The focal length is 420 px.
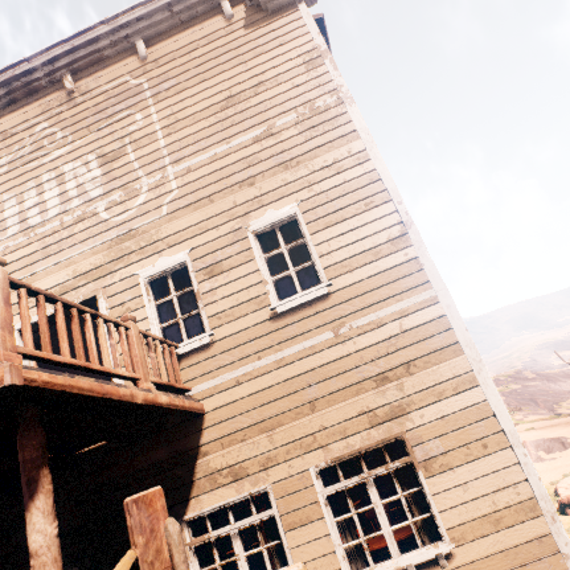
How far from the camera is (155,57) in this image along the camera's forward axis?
9.37 meters

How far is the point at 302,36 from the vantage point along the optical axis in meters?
8.47

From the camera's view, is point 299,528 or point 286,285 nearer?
point 299,528

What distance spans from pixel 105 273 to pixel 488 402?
6.56 metres

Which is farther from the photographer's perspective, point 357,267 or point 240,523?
point 357,267

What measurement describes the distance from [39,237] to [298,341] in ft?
17.9

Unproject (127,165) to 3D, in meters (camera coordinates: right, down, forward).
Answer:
(-2.86, -2.17, 8.58)

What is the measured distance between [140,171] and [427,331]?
5.99m

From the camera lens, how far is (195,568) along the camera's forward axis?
5.64 m

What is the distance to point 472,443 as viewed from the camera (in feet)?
16.8

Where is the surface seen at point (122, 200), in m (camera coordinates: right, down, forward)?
(-2.88, -1.49, 8.29)

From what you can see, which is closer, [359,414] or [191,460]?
[359,414]

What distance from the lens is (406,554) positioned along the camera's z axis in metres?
4.94

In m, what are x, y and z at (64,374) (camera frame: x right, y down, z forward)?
(-2.04, 0.87, 4.20)

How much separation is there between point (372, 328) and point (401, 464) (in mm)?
1923

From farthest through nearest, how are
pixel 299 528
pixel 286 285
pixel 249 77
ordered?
pixel 286 285
pixel 249 77
pixel 299 528

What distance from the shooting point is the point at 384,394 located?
5671 mm

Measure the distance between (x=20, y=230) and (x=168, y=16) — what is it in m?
5.17

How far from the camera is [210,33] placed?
30.1ft

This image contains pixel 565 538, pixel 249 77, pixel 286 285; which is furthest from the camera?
pixel 286 285

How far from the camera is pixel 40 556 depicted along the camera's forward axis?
3472 millimetres

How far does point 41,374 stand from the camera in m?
3.87

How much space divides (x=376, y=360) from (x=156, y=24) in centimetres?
825
